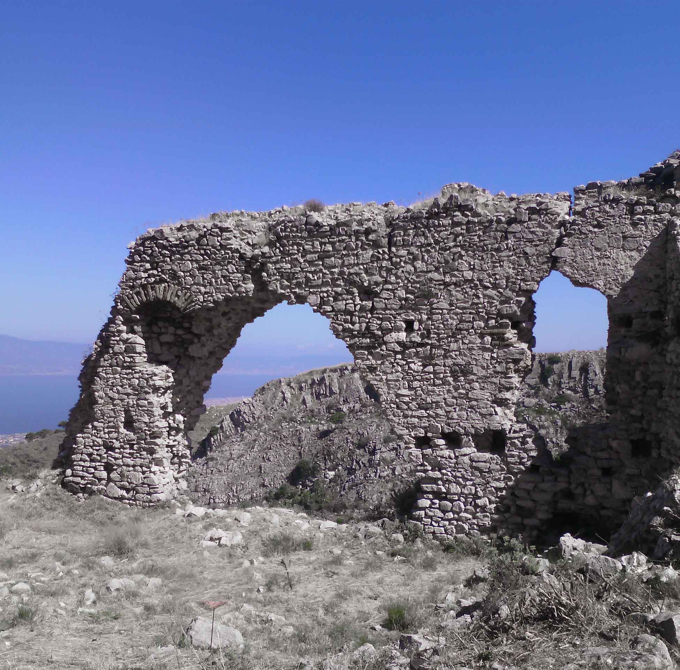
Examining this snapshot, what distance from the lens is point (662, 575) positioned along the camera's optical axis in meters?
3.86

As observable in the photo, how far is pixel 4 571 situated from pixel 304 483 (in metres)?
24.3

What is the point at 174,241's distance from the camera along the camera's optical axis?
959 cm

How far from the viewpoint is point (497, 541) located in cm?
772

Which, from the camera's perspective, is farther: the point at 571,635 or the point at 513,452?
the point at 513,452

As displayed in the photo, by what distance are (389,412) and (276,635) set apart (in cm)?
398

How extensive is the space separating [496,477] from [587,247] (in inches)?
139

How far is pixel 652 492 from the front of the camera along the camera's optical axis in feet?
18.7

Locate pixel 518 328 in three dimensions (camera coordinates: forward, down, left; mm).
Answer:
(8172, -97, -2684)

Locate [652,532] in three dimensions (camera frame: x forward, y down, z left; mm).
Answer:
(4770, 1732, -2743)

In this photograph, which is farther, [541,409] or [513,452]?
[541,409]

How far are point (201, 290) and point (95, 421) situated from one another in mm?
3215

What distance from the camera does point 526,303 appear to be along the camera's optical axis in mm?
7984

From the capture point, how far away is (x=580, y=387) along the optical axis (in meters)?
25.7

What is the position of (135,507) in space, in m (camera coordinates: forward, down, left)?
(9.72, 3.09, 3.67)

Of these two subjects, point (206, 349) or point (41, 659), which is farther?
point (206, 349)

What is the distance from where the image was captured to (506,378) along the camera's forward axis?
802 centimetres

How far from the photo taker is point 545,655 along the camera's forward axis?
3393 millimetres

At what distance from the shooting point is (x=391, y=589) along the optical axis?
640 cm

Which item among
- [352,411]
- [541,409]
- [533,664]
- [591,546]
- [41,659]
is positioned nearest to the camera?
[533,664]

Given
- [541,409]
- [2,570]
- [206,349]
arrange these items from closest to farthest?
[2,570] < [206,349] < [541,409]

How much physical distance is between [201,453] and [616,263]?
33.2 m

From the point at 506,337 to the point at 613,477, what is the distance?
242 centimetres
